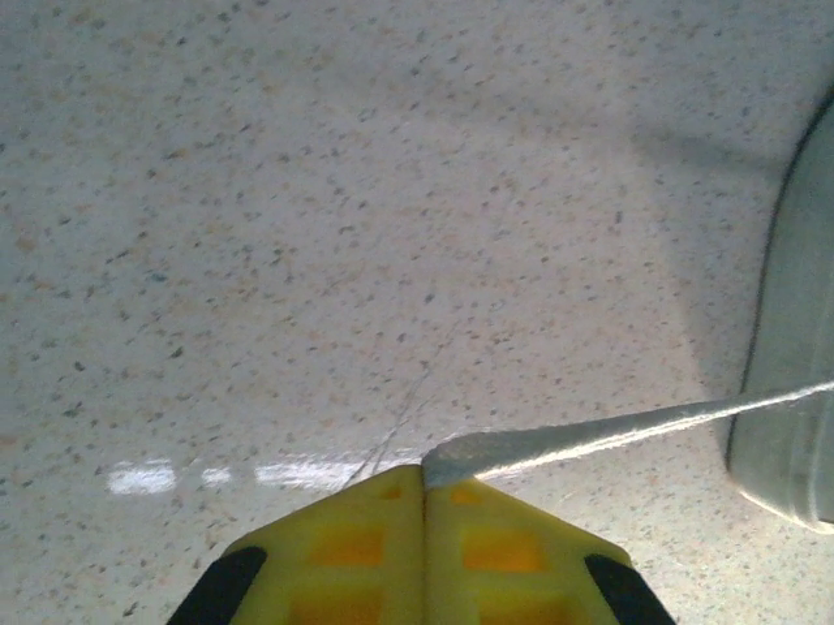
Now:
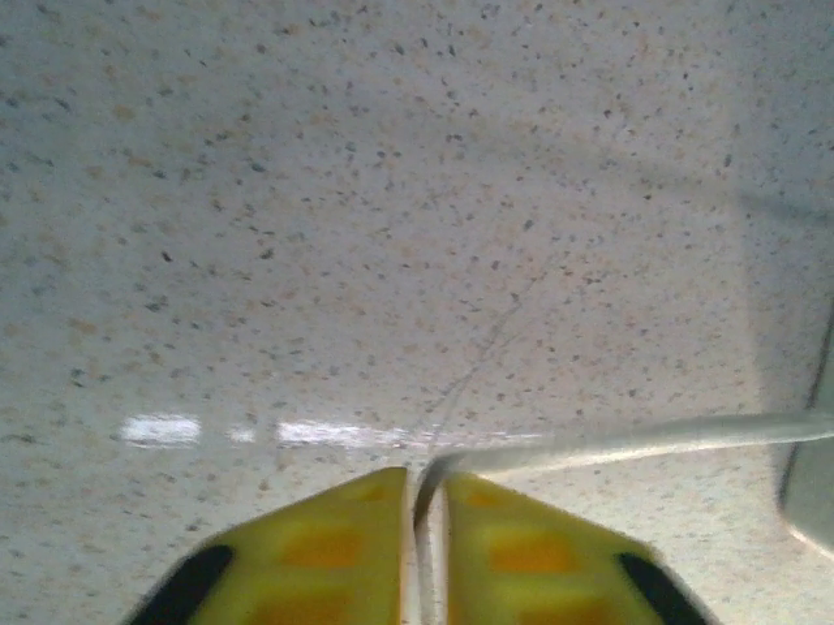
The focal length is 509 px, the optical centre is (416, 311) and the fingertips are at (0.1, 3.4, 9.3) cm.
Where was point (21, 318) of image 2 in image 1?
out of view
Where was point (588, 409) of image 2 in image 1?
[541, 410]
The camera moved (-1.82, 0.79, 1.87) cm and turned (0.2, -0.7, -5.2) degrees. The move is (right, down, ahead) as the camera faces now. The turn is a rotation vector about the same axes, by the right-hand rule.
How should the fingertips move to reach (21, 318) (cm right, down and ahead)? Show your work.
Same point in image 1: out of view, so can't triangulate
Estimated depth ≈ 14.1 cm
Right of the camera ≈ -11.1 cm
Down from the camera ≈ 0.2 cm
Offset = (right, down, depth) - fingertips = (-11.1, 0.2, 14.1) - (0.1, 3.4, 9.3) = (-11.2, -3.2, 4.8) cm
Between the fingers? no
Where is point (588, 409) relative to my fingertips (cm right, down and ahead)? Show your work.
Same point in image 1: (541, 410)
Lens distortion: small
Without the rotation = (541, 410) rotated by (-0.2, 0.7, 5.2) degrees = (538, 423)
Disparity in x = 538 - 588 = -50 px
Pixels from centre = 538 - 416 = 122 px
Depth = (focal length * move right - pixels from centre * move ahead) / disparity = (509 * (-1.82) - 122 * 1.87) / (-50) = (-926.38 - 228.14) / (-50) = -1154.52 / (-50) = 23.1 cm
Right of the camera = (x - centre x) * depth / focal length = (588 - 416) * 23.1 / 509 = 7.8 cm
Down from the camera = (y - centre y) * depth / focal length = (409 - 311) * 23.1 / 509 = 4.4 cm
Offset = (right, down, depth) - fingertips = (7.8, 4.4, 23.1) - (0.1, 3.4, 9.3) = (7.7, 1.0, 13.8) cm
Between the fingers? no
